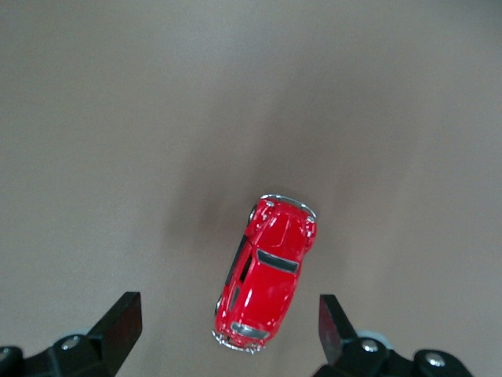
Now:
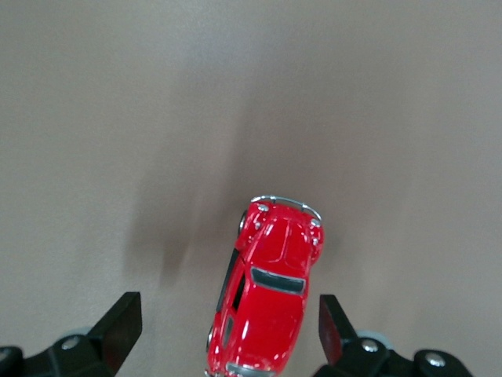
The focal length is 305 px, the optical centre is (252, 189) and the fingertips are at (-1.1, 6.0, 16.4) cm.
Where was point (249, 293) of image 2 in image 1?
[254, 269]
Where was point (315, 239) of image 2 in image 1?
[309, 233]
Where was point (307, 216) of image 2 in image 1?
[305, 213]
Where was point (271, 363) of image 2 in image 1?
[264, 327]
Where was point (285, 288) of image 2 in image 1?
[282, 267]
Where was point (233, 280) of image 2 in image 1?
[241, 260]
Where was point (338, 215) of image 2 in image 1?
[334, 214]
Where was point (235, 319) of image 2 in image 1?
[241, 289]
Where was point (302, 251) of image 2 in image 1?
[298, 241]
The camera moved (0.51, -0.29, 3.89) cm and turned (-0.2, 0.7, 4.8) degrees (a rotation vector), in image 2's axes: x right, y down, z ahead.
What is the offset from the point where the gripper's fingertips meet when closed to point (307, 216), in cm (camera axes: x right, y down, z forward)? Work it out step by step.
In image 1: (305, 213)
Lens distortion: small
With the camera's turn undone = (305, 213) rotated by (0.2, -0.7, -4.8) degrees = (303, 208)
Disparity in y = 208 - 216 = -8 px, too small to triangulate
Depth ~ 16.2 cm
Right of the camera = (x - centre x) * depth / focal length = (307 - 252) * 16.2 / 305 = 2.9 cm
Down from the camera = (y - centre y) * depth / focal length = (216 - 189) * 16.2 / 305 = 1.4 cm
From the fingertips = (right, down, depth) - fingertips = (2.9, 1.4, 16.2) - (-1.1, 6.0, 16.4) = (4.0, -4.6, -0.2) cm
Would the fingertips close on that exact spot? no
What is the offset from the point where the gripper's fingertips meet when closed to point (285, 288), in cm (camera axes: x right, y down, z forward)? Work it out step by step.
In image 1: (282, 267)
Lens distortion: small
With the camera's turn undone = (282, 267) rotated by (0.2, -0.7, -4.8) degrees = (285, 263)
Disparity in y = 263 - 288 = -25 px
Pixels from centre = 263 - 189 = 74 px
Depth = (focal length * move down - pixels from centre * move ahead) / disparity = (305 * (-0.29) - 74 * 3.89) / (-25) = (-88.45 - 287.86) / (-25) = -376.31 / (-25) = 15.1 cm
Right of the camera = (x - centre x) * depth / focal length = (285 - 252) * 15.1 / 305 = 1.6 cm
Down from the camera = (y - centre y) * depth / focal length = (288 - 189) * 15.1 / 305 = 4.9 cm
From the fingertips = (right, down, depth) - fingertips = (1.6, 4.9, 15.1) - (-1.1, 6.0, 16.4) = (2.7, -1.1, -1.3) cm
Would the fingertips close on that exact spot? maybe
